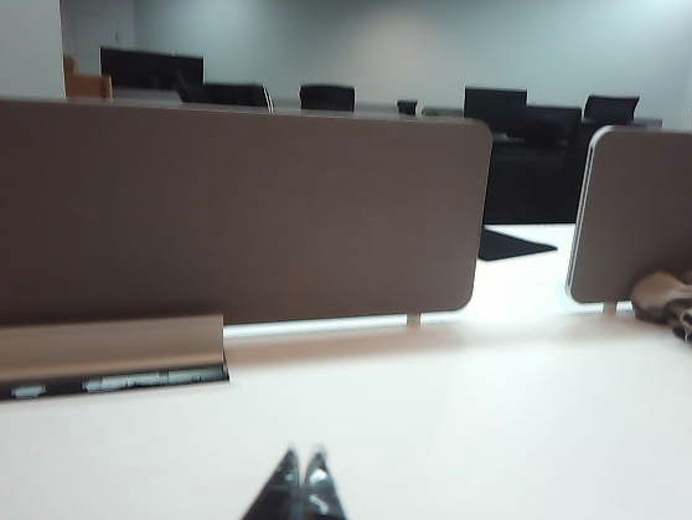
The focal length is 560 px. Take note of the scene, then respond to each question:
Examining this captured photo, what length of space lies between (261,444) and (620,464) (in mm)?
384

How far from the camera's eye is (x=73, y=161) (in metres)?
0.721

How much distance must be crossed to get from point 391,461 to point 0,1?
7.528 feet

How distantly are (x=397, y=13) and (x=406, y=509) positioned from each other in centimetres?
501.8

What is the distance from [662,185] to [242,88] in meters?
2.197

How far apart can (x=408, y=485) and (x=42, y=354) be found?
50.2 centimetres

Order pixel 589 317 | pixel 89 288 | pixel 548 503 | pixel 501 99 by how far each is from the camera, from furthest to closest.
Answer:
pixel 501 99
pixel 589 317
pixel 89 288
pixel 548 503

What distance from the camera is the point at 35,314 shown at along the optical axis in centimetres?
76.6

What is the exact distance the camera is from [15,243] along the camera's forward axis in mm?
731

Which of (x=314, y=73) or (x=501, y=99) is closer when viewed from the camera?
(x=501, y=99)

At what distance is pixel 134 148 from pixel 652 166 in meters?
0.841

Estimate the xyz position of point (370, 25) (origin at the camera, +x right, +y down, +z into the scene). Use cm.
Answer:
(21.5, -208.1, 496.3)

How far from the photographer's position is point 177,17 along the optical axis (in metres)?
5.071

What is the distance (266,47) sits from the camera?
199.61 inches

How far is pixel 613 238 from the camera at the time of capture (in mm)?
998

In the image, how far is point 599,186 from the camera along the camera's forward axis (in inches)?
37.82

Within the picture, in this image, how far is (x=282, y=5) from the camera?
4973 mm

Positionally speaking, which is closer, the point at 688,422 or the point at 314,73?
the point at 688,422

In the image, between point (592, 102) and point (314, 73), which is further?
point (314, 73)

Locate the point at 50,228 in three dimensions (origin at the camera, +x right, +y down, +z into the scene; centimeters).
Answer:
(-38.1, -4.0, 73.8)

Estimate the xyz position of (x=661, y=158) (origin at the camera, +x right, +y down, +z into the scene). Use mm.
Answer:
(549, -177, 969)

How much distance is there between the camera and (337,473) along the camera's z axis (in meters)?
0.568

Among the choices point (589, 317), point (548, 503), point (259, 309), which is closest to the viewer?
point (548, 503)
